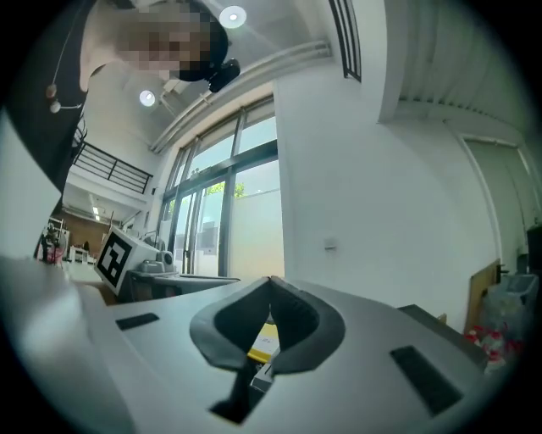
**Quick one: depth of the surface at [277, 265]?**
1320 millimeters

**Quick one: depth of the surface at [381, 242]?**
727 millimeters

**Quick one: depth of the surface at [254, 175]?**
1718 millimeters

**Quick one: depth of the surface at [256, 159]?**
1732 millimeters

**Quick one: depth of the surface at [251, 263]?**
1459 millimeters

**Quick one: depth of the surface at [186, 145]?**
3191 millimeters

